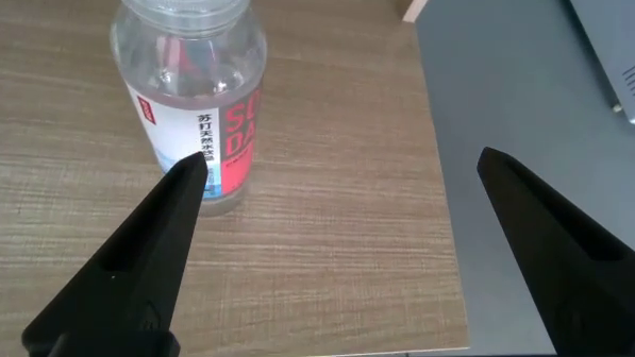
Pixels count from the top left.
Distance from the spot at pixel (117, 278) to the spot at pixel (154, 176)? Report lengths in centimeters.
21.5 cm
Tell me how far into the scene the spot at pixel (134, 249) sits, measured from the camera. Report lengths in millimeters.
82 mm
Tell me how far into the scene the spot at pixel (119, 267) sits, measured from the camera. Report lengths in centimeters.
7.8 cm
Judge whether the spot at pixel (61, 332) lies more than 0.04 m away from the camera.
yep
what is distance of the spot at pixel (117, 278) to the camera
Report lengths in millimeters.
72 mm
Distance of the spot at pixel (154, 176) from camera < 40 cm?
yep
